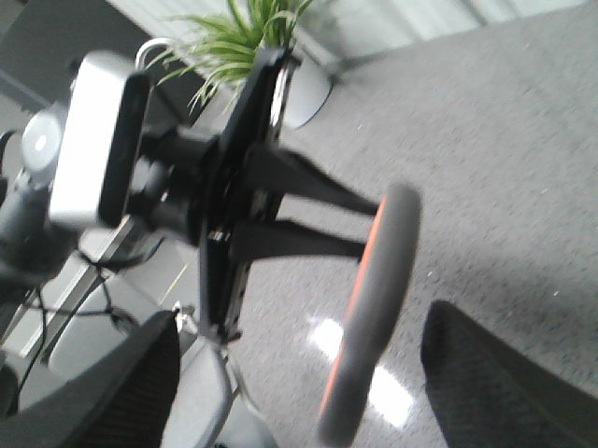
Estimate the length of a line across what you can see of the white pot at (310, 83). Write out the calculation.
True size ≈ 14.6 cm
Edge pixels: (298, 126), (317, 64)
Apparent size = √((317 - 298)² + (126 - 64)²) = 65 px
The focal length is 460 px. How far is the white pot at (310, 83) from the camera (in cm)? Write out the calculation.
Distance from the camera = focal length · true size / apparent size = 460 · 14.6 / 65 = 103.3 cm
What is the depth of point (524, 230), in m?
0.44
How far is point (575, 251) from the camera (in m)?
0.39
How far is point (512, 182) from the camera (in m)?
0.48
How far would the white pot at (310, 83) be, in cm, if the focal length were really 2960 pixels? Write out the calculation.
Distance from the camera = focal length · true size / apparent size = 2960 · 14.6 / 65 = 664.9 cm
